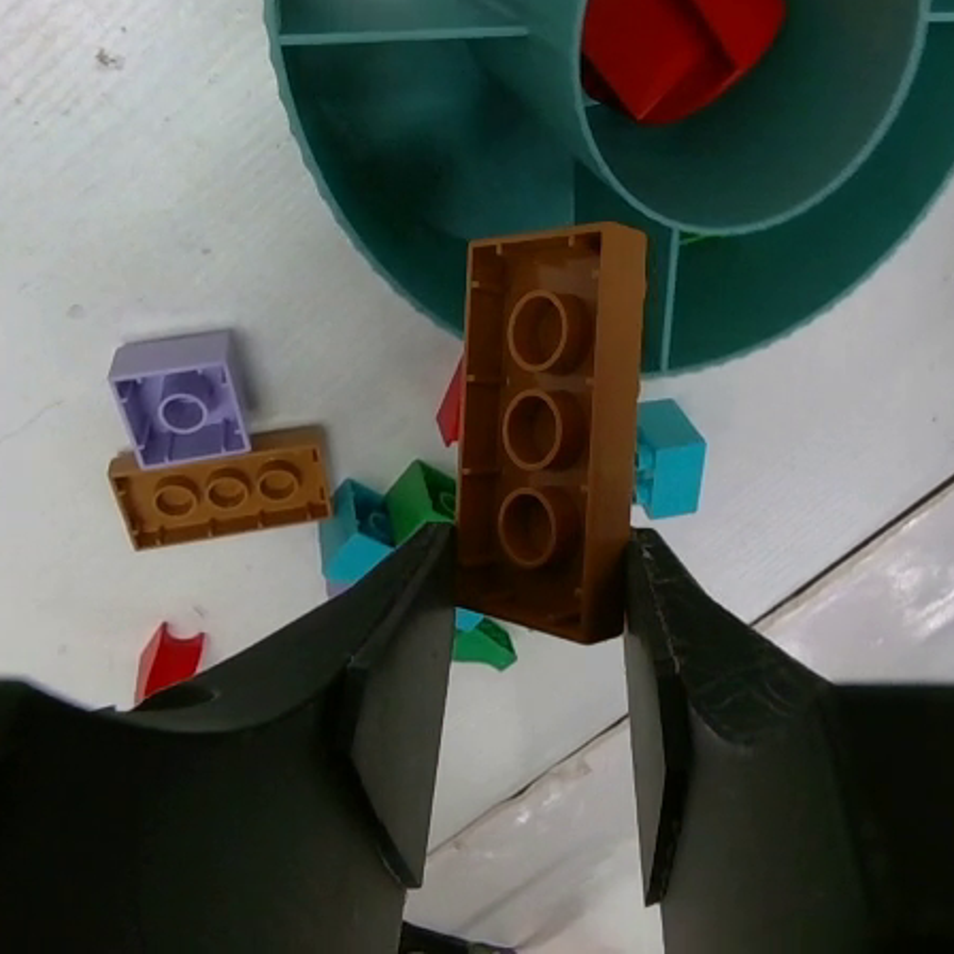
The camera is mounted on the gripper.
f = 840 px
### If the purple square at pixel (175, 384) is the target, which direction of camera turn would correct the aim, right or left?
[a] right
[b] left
[b]

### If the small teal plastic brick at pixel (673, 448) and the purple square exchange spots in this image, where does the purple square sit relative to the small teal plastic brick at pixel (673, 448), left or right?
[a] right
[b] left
[a]

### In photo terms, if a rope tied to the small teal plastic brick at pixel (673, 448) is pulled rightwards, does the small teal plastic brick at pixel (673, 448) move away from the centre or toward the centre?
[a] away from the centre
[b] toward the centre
[a]

